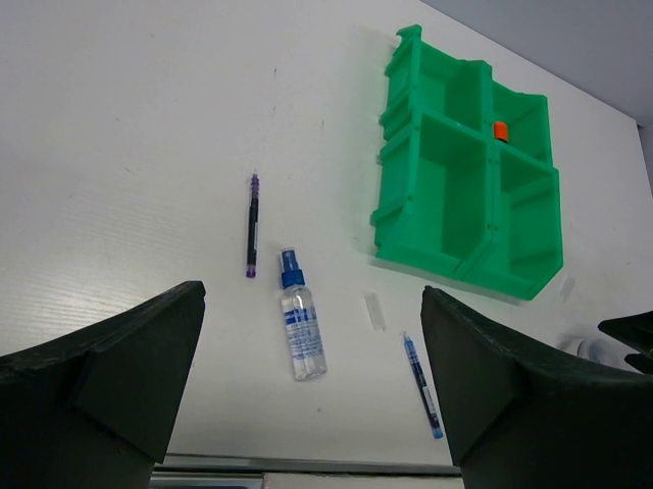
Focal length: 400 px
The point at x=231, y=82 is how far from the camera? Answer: About 46 centimeters
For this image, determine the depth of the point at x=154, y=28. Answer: About 44 centimeters
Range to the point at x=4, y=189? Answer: About 34 centimeters
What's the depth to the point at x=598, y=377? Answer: About 6 centimeters
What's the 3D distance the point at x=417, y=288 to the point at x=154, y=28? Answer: About 43 centimeters
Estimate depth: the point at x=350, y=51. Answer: About 56 centimeters
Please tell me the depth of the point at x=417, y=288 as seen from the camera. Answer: About 49 centimeters
